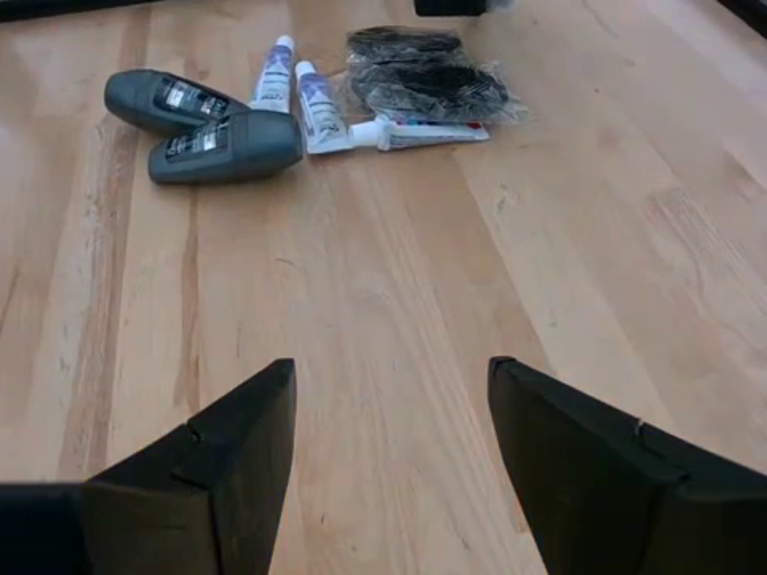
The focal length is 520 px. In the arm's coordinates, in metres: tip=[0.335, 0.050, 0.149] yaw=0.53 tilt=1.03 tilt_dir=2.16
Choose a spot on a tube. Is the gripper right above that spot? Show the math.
Tube: at (326, 136)
Where the gripper would land: (400, 547)
Error right in the picture ~ -0.035 m
Error up in the picture ~ 0.270 m
Picture right, in the arm's axes = (cos(yaw), sin(yaw)) = (cos(0.53), sin(0.53)) = (0.863, 0.506)
Picture up, in the arm's axes = (-sin(yaw), cos(yaw)) = (-0.506, 0.863)
Move = error right * picture right + error up * picture up = -0.035 * (0.863, 0.506) + 0.270 * (-0.506, 0.863) = (-0.167, 0.215) m
Target = tip + move = (0.335, 0.050) + (-0.167, 0.215) = (0.168, 0.265) m
Distance to move = sqrt((-0.167)**2 + 0.215**2) = 0.272 m
Lined up (within 0.02 m)? 0.272 >= 0.02, so no
